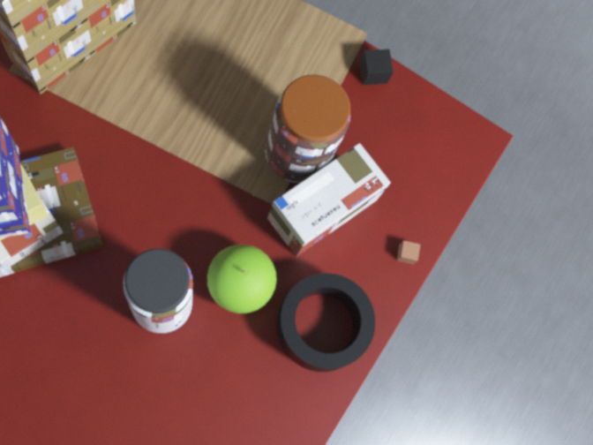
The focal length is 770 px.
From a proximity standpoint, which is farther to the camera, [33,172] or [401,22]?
[401,22]

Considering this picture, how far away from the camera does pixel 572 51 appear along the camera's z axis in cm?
195.2

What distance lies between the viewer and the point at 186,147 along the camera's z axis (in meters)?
0.962

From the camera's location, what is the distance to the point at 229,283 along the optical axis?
85.6 centimetres

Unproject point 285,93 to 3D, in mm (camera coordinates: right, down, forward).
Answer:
(-12, -141, 841)

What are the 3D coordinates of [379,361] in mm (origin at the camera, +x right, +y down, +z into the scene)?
(180, 300, 1677)

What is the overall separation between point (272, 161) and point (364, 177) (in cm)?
11.7

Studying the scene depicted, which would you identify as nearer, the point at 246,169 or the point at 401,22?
the point at 246,169

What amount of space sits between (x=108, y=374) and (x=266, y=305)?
20.0cm

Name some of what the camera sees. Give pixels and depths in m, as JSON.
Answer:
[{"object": "box", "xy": [327, 199], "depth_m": 0.894}, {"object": "block", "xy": [409, 252], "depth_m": 0.945}]

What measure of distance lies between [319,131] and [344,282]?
7.12 inches

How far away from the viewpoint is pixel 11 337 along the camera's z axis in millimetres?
874

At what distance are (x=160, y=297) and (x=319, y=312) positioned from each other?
9.28 inches

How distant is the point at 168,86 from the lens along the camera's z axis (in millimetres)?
981

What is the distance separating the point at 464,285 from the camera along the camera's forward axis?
5.738 ft

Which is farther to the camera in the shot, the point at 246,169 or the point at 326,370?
the point at 246,169

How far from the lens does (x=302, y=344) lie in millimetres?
870

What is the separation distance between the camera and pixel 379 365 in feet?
5.493
